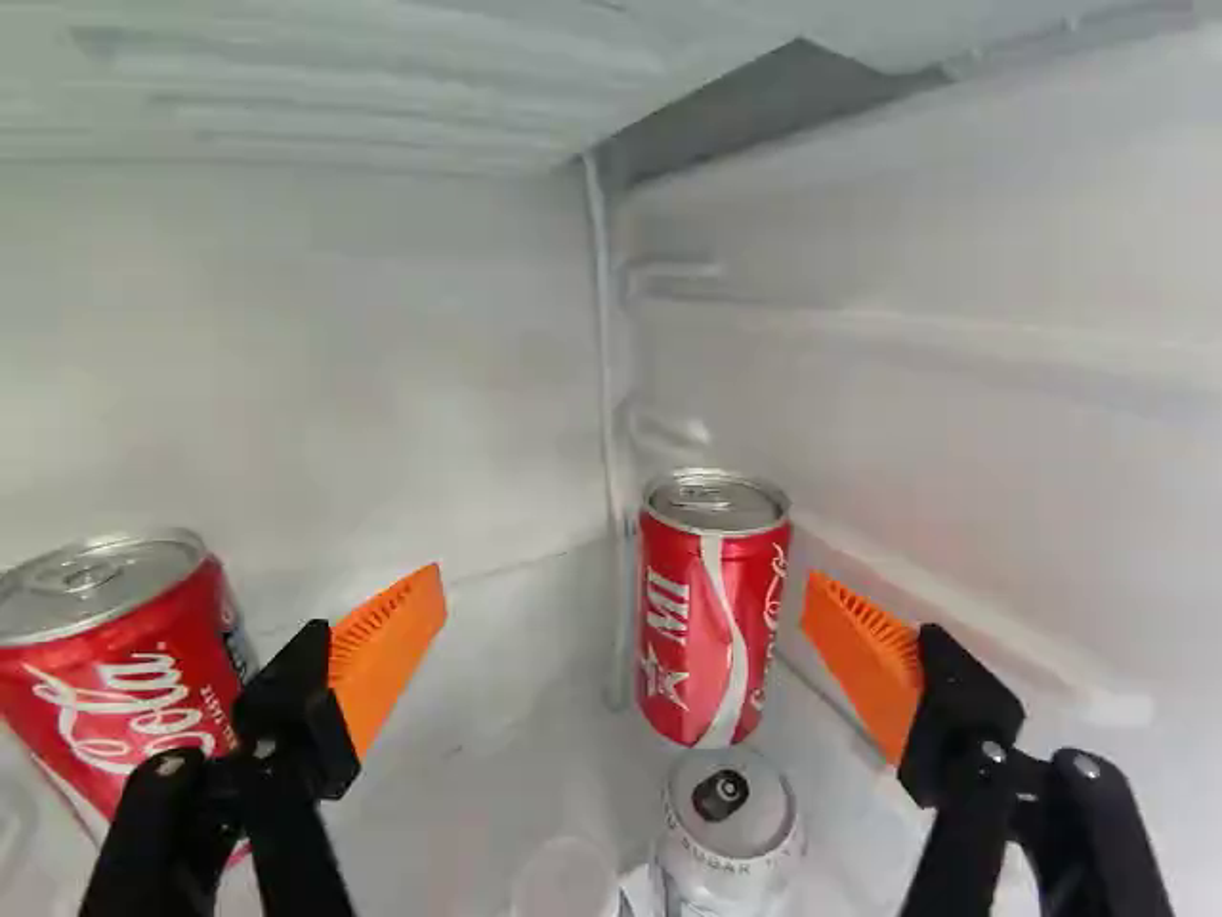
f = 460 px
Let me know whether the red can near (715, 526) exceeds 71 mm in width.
No

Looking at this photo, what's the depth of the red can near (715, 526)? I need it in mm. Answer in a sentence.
The estimated depth of the red can near (715, 526) from the camera is 156 mm.

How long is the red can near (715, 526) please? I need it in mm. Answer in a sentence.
The maximum extent of the red can near (715, 526) is roughly 112 mm.

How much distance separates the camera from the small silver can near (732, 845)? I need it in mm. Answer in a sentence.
The distance between the lens and the small silver can near (732, 845) is 171 mm.

